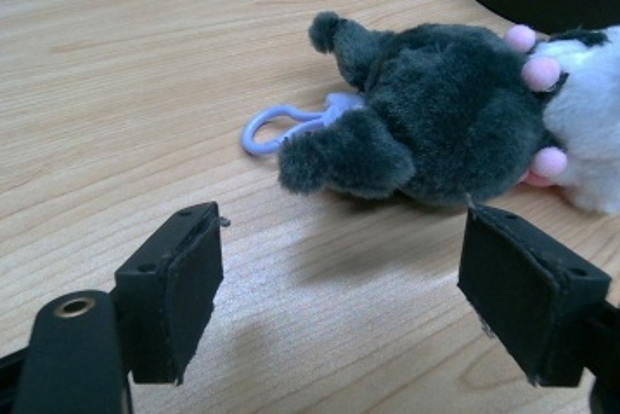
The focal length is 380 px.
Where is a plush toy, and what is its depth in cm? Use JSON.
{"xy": [442, 135], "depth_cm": 11.1}
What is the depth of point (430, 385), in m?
0.108
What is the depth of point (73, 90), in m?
0.180
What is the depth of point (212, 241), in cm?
8.8
